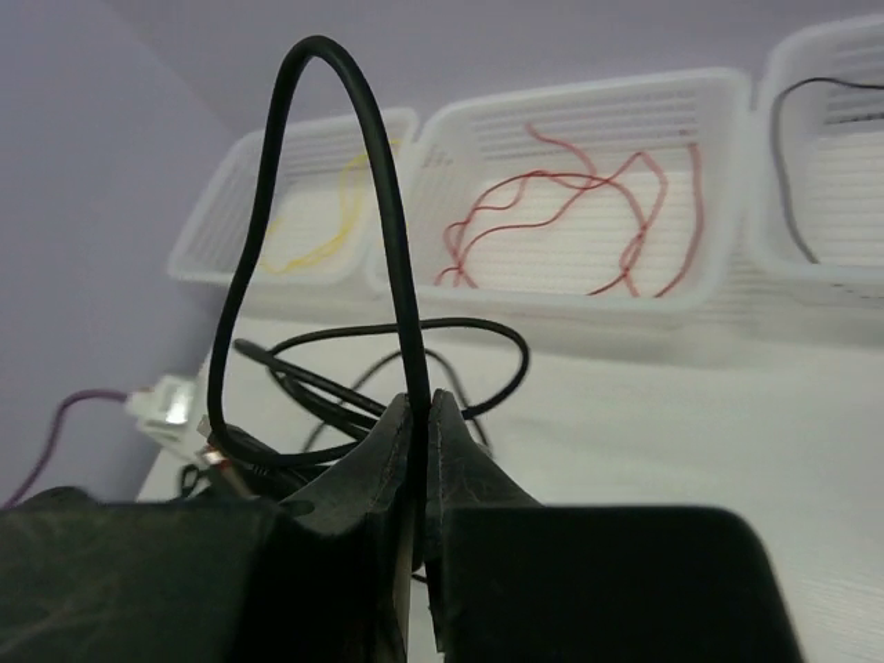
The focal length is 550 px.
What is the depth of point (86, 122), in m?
0.68
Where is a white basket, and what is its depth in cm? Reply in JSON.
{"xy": [833, 125], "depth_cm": 52.5}
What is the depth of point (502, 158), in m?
0.68
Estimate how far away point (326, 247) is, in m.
0.79
